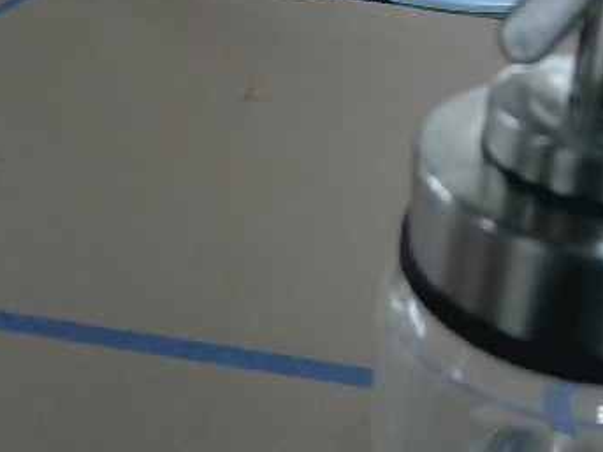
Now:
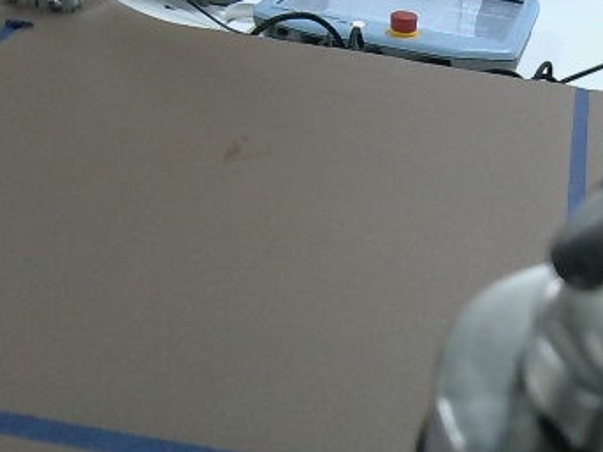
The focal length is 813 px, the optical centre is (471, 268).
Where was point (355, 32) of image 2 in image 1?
out of view
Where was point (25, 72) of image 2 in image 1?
[52, 27]
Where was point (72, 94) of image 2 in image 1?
[97, 45]
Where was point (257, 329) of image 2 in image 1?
[278, 249]
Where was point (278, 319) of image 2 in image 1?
[297, 240]
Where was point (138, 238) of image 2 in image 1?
[164, 171]
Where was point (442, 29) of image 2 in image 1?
out of view
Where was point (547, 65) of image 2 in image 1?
hidden
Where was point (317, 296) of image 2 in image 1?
[333, 220]
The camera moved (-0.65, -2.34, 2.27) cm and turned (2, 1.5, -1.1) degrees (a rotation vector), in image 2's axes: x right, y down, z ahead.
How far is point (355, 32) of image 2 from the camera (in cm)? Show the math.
Same point in image 1: out of view, so can't triangulate
Estimated depth ≈ 73.6 cm
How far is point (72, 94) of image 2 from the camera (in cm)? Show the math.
Same point in image 1: (97, 45)
Lens distortion: small
Corrected for the turn = (97, 45) rotated by (-2, -1.5, 1.1) degrees = (79, 65)
Shift in y = 65 − 94 = -29 px
Pixels from centre = 65 − 268 = -203 px
Depth = (focal length × move down − pixels from centre × move ahead) ÷ shift = (813 × (-2.34) − (-203) × 2.27) ÷ (-29) = (-1902.42 − (-460.81)) ÷ (-29) = -1441.61 ÷ (-29) = 49.7 cm
